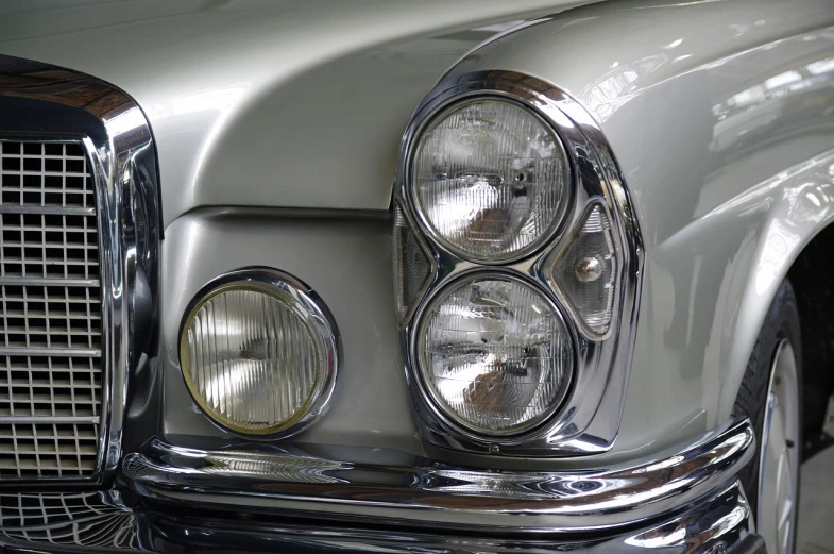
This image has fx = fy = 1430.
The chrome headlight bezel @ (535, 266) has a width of 0.2 meters.
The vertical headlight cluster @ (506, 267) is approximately 0.2 meters in width.
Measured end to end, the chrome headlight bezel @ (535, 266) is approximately 0.3 meters.
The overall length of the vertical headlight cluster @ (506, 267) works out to 0.3 meters.
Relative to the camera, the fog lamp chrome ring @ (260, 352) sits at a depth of 1.4 meters.
